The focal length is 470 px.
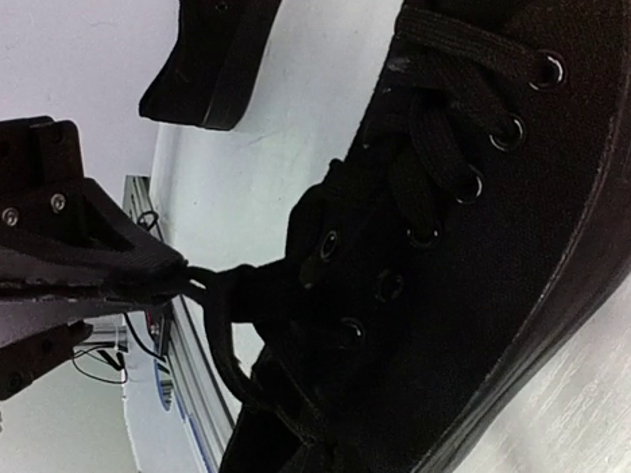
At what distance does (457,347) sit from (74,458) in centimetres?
185.3

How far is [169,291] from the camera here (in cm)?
12.3

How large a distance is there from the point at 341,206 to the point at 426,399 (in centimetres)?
5.8

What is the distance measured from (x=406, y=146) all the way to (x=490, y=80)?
2.6 cm

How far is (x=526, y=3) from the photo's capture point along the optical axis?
0.274 feet

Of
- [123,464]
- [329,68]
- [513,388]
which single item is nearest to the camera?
[513,388]

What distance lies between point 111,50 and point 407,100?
575 mm

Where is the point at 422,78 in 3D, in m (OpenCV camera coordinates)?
(0.026, -0.038, 0.106)

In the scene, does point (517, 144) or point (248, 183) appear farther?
point (248, 183)

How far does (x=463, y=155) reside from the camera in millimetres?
100

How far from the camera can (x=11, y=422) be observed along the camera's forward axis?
130.8cm

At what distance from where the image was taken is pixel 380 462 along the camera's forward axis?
0.444ft

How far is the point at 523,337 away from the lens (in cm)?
10.3

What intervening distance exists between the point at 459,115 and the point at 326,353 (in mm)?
70

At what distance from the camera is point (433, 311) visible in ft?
0.378

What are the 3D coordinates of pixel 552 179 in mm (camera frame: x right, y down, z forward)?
(51, -12, 91)

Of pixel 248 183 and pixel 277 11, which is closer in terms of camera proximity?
pixel 277 11

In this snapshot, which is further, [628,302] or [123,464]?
[123,464]

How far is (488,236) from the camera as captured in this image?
0.339 feet

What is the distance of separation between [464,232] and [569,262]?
2.6 cm

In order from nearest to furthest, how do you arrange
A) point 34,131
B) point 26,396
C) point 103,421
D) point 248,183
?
1. point 34,131
2. point 248,183
3. point 26,396
4. point 103,421

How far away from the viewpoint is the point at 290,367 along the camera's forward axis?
0.415 feet

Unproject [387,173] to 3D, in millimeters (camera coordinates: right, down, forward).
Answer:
(17, -15, 111)
